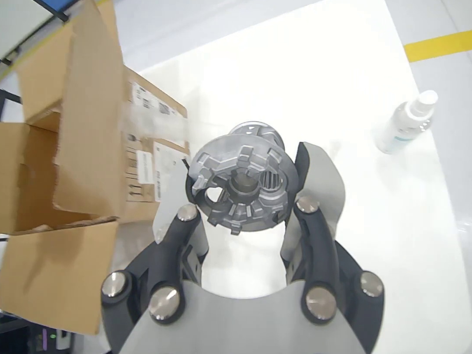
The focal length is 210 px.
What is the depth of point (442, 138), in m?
0.78
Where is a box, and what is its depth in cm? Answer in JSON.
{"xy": [94, 152], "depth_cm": 23.1}
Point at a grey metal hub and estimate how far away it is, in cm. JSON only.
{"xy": [247, 162], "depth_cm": 10.2}
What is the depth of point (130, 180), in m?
0.29
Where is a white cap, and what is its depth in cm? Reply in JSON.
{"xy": [419, 109], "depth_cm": 19.4}
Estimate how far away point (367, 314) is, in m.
0.06
